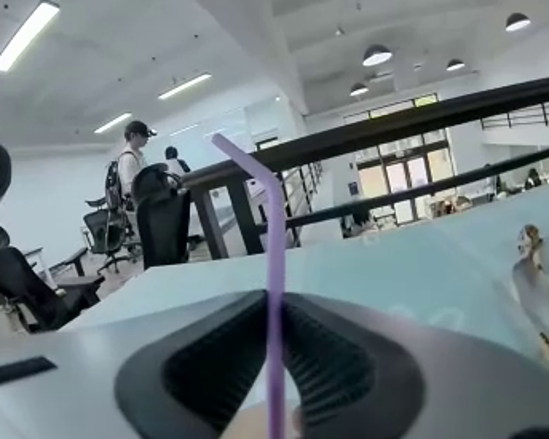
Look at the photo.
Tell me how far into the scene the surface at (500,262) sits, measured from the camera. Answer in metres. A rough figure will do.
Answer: Approximately 0.3 meters
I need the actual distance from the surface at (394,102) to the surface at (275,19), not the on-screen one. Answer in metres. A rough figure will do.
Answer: Approximately 4.2 meters
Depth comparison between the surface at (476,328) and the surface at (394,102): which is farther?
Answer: The surface at (394,102)
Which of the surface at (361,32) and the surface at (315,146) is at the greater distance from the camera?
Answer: The surface at (361,32)
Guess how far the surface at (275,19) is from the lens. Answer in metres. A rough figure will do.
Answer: Approximately 3.4 meters
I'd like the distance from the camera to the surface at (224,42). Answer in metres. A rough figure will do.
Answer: Approximately 3.9 meters
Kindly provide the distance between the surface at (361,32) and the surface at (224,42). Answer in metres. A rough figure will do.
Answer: Approximately 3.1 meters
